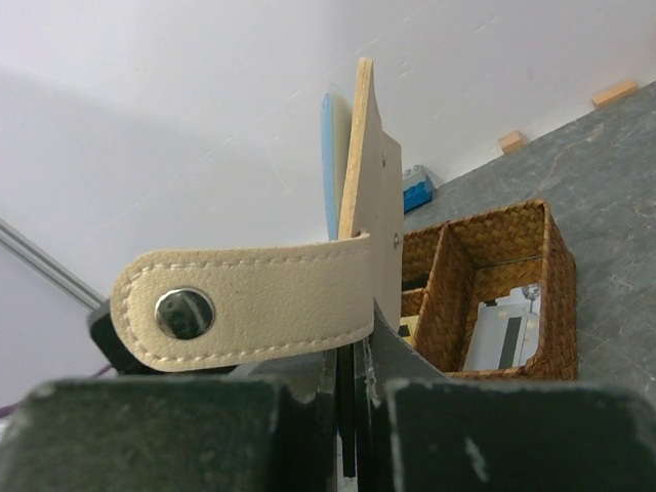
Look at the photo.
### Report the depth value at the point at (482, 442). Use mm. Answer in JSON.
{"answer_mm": 31}

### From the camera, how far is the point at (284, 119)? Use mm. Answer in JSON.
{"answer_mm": 693}

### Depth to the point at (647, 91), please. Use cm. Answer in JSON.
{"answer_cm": 54.3}

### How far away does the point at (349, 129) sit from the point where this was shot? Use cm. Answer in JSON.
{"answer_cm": 11.4}

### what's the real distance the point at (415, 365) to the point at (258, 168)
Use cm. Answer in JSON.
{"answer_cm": 70.0}

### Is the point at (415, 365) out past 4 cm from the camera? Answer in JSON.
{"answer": true}

